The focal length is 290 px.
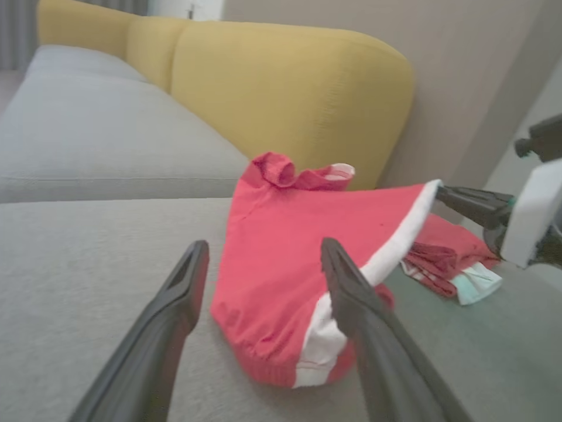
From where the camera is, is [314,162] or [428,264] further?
[314,162]

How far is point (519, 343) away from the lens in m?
0.31

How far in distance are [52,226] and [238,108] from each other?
696 mm

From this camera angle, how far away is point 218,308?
0.20 metres

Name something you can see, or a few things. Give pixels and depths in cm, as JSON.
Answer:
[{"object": "garment", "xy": [286, 257], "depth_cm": 25.5}]

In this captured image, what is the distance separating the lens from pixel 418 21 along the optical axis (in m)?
0.77

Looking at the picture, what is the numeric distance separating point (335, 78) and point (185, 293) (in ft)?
2.06

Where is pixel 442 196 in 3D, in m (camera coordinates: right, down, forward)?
(0.172, -0.015, 0.315)

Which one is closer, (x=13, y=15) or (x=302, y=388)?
(x=302, y=388)

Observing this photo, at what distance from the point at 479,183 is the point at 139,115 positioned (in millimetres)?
964

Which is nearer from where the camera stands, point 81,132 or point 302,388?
point 302,388

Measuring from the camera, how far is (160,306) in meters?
0.07

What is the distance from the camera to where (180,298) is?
76 mm

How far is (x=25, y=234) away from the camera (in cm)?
25.1

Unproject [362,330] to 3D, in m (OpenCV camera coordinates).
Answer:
(0.021, 0.031, 0.073)

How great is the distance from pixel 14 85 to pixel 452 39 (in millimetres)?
2874

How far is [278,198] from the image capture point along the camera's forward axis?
342mm

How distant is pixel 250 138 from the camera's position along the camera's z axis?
82.5cm
